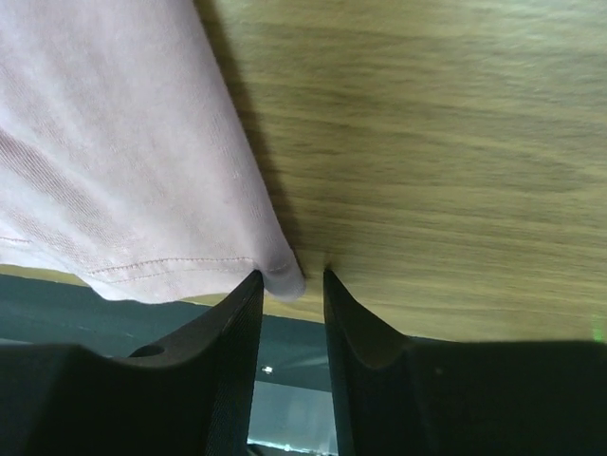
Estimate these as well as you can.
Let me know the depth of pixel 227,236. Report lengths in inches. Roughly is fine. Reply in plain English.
From the lens, pixel 227,236 is about 5 inches away.
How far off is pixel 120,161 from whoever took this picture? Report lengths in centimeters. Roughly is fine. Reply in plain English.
The camera sees pixel 120,161 at a depth of 11 centimeters.
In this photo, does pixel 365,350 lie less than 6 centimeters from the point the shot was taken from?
no
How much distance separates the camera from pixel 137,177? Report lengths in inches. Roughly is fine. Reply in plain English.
Pixel 137,177 lies at roughly 5 inches from the camera.
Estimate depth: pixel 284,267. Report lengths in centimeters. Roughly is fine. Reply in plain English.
Looking through the camera, pixel 284,267 is about 14 centimeters away.
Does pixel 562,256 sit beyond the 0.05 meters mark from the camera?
yes
